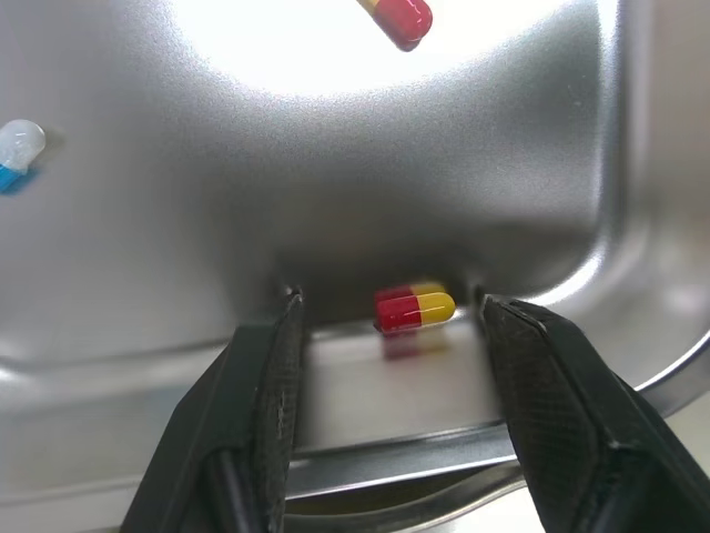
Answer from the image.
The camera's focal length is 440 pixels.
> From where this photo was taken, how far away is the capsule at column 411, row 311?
103 millimeters or so.
